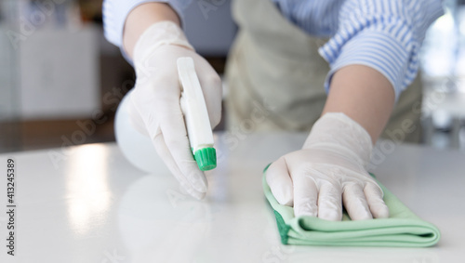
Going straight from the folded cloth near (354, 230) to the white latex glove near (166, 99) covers 28.1cm.
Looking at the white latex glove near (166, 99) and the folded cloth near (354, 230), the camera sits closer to the folded cloth.
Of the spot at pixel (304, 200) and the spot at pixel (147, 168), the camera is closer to the spot at pixel (304, 200).
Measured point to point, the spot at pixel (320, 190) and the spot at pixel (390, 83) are 26.8cm apart.
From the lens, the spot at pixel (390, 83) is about 104.4cm away.
